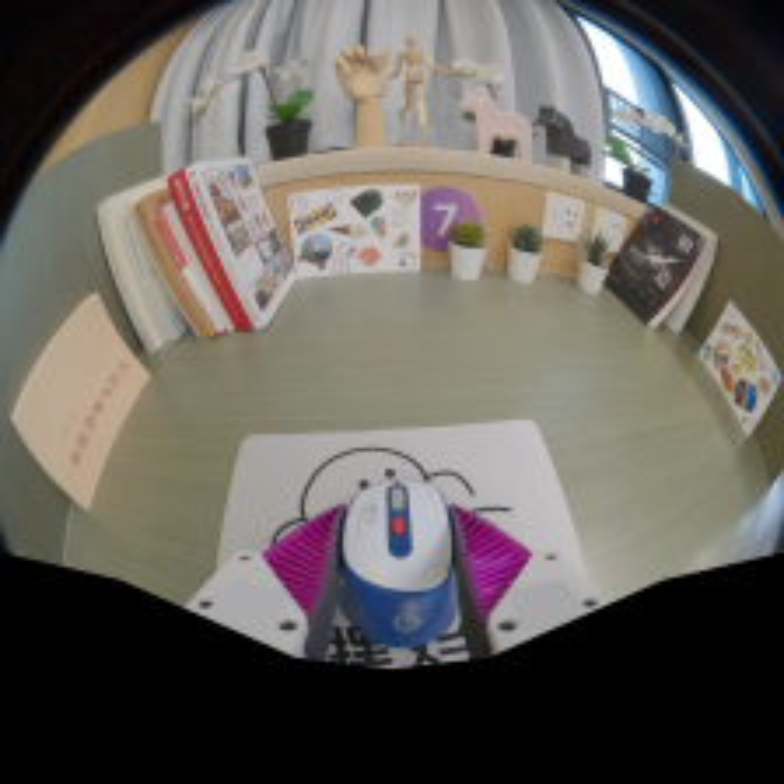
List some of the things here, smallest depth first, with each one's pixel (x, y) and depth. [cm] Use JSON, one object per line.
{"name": "white mouse pad", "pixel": [505, 470], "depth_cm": 22.1}
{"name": "red and white book", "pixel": [169, 225], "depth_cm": 25.3}
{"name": "red and white book", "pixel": [222, 211], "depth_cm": 27.9}
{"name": "small potted succulent", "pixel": [467, 236], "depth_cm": 42.5}
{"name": "small potted succulent", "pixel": [526, 243], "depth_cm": 42.8}
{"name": "small potted succulent", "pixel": [593, 271], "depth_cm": 42.9}
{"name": "white sticker sheet", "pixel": [355, 229], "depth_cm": 43.9}

